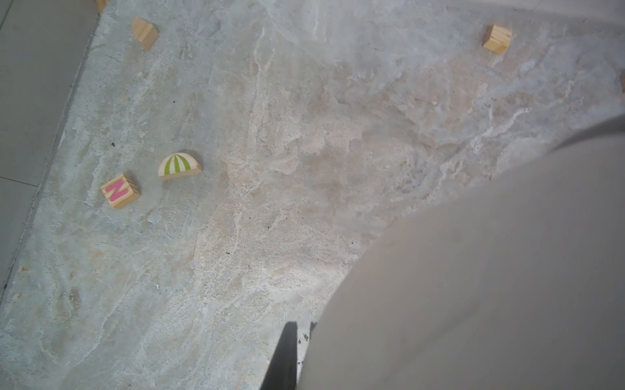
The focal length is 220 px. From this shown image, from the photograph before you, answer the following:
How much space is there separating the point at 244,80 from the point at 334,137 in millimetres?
154

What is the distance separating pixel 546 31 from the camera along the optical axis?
0.36 metres

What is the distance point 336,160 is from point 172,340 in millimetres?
290

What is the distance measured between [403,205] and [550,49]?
0.35 meters

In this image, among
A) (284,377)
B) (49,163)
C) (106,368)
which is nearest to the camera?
(284,377)

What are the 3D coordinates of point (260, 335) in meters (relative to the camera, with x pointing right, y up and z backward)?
(-0.049, -0.142, -0.260)

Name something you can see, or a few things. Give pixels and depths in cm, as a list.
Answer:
- striped half-round [179,165]: 27.7 cm

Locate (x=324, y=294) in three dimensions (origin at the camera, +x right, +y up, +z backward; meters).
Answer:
(0.027, -0.101, -0.271)

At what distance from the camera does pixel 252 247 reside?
0.28m

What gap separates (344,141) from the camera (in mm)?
308

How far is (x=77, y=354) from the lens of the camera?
249 mm

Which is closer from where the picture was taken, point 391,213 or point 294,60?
point 391,213

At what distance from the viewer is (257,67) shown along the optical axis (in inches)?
12.72

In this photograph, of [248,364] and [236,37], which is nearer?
[248,364]

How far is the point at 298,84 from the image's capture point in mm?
321

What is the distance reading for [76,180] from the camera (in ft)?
0.93

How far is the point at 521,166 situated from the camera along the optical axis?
31.3cm

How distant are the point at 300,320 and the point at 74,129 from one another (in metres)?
0.38
